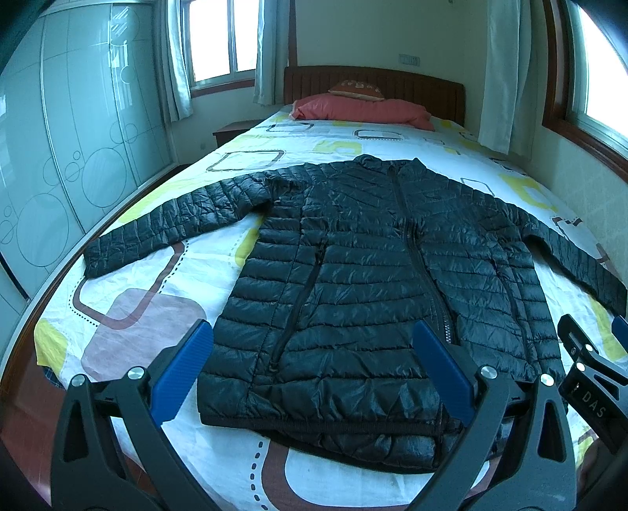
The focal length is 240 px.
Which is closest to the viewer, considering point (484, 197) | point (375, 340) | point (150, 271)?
point (375, 340)

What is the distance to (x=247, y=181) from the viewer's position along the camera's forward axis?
1.661 feet

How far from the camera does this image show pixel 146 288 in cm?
31.4

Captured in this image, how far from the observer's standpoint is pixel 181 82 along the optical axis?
1.477 meters

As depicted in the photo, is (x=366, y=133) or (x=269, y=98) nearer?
(x=366, y=133)

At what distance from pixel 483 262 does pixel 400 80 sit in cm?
159.6

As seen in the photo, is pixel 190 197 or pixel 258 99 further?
pixel 258 99

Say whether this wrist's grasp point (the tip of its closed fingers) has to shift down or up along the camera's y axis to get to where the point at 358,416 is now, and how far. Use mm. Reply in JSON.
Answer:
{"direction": "down", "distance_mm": 96}

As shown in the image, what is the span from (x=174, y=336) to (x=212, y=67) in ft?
7.493

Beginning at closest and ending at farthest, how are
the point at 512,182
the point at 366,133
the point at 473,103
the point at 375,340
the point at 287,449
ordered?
1. the point at 287,449
2. the point at 375,340
3. the point at 512,182
4. the point at 366,133
5. the point at 473,103

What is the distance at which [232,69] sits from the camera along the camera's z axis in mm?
1517

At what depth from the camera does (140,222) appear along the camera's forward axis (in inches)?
17.07

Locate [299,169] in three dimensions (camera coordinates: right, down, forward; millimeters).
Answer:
(-36, -211, 560)

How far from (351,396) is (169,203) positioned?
0.526m

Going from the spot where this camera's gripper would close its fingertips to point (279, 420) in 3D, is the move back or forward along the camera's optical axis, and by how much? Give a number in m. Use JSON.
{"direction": "forward", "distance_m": 0.042}

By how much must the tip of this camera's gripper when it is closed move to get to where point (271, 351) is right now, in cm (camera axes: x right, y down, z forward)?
(-4.3, 6.1, 10.0)

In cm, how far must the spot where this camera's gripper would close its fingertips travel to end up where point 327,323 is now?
13.0

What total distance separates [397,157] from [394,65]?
4.008 feet

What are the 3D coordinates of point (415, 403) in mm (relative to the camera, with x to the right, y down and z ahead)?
(86, 125, 167)

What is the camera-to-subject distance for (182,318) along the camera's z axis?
0.913ft

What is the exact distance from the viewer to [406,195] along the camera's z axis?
48.4cm

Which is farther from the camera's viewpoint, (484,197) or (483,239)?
(484,197)

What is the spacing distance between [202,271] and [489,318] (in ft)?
1.340

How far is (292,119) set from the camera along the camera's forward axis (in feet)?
4.065

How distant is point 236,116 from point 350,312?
79.82 inches

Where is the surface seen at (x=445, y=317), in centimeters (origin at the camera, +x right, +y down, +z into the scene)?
(15.6, 7.2, 25.4)

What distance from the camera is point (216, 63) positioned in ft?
4.894
